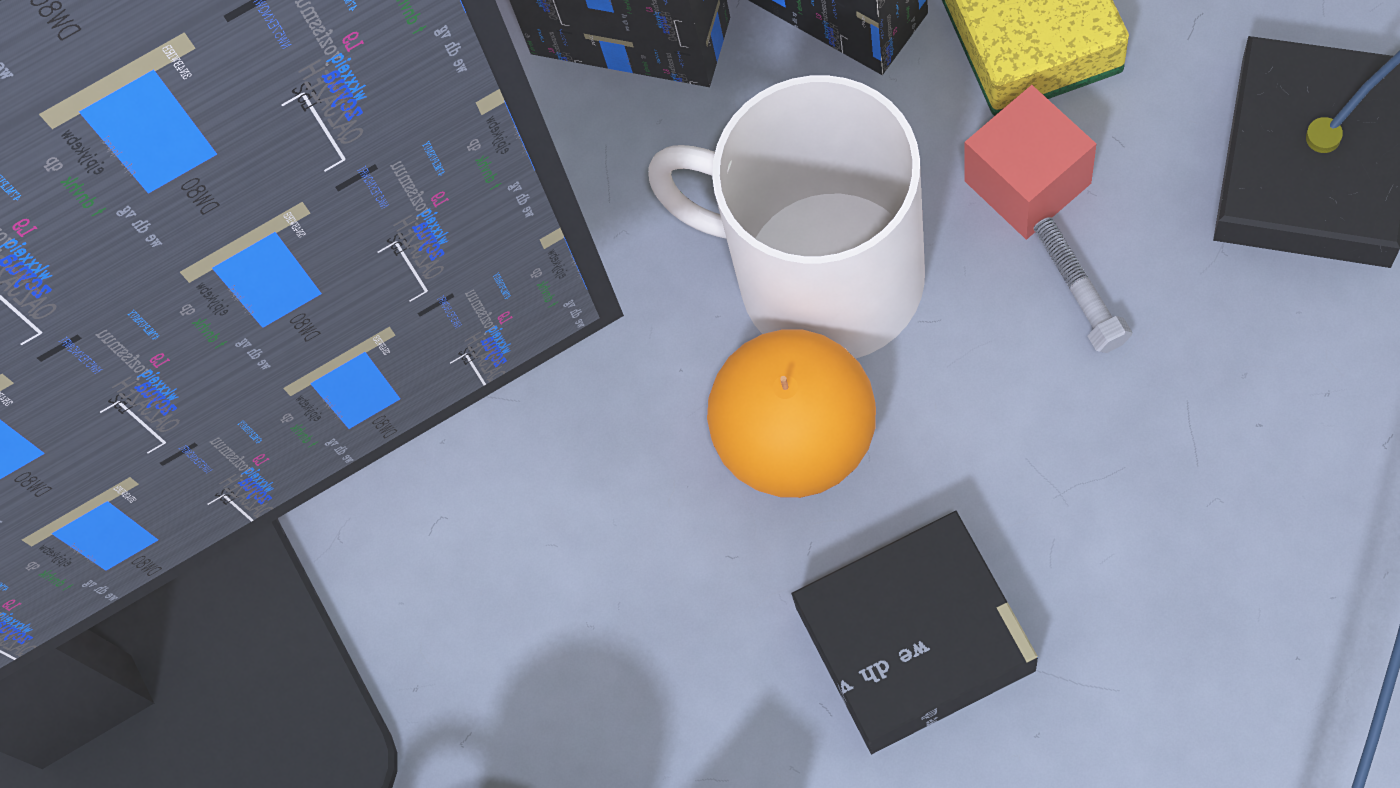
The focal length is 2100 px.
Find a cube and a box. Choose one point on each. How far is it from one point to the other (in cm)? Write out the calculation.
Cube: at (1029, 161), depth ≈ 91.4 cm
Box: at (915, 632), depth ≈ 86.1 cm
Difference in the image plane ≈ 20.7 cm
Depth difference = 91.4 - 86.1 = 5.3 cm
Total distance = sqrt(difference in the image plane^2 + depth difference^2) = sqrt(20.7^2 + 5.3^2) = 21.4 cm
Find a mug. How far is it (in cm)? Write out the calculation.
Location: (814, 201)
Opposite edges: (736, 276), (914, 139)
Size in pixels = sqrt((914 - 736)^2 + (276 - 139)^2) = 225 px
True size ≈ 9.6 cm
Distance = focal length * true size / size in pixels = 2100 * 9.6 / 225 = 89.6 cm
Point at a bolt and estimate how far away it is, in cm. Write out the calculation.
Location: (1083, 290)
Opposite edges: (1041, 220), (1117, 347)
Size in pixels = sqrt((1117 - 1041)^2 + (347 - 220)^2) = 148 px
True size ≈ 6.9 cm
Distance = focal length * true size / size in pixels = 2100 * 6.9 / 148 = 97.9 cm
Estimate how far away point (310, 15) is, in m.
0.546
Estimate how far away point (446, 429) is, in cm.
94.8
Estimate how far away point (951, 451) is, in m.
0.916
